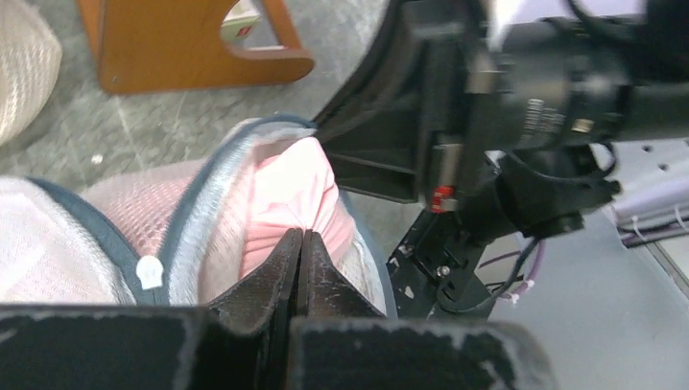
How far off is pixel (256, 182) from whoever took this picture? I need it in cm. A rough figure will do. Leave out the unit.
Answer:
16
What's the camera depth reading for pixel (650, 286)? I need it in cm. A rough figure will do. Leave out the unit.
Answer:
65
Find the depth of pixel (643, 98). I need it in cm. A rough figure will do. Leave out the unit.
Answer:
17
